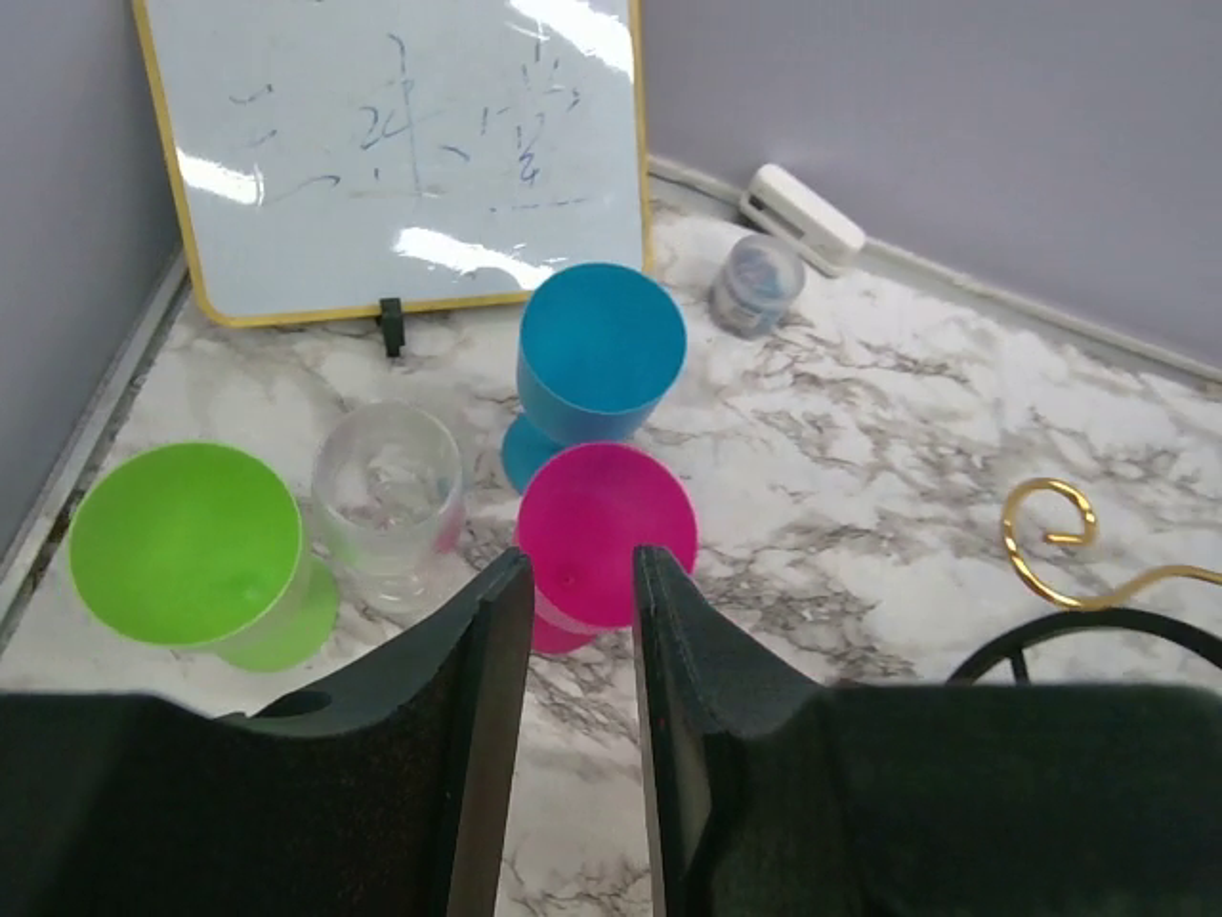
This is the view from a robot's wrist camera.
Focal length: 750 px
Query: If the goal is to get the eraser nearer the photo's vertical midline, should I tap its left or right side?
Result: right
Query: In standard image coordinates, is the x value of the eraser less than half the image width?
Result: no
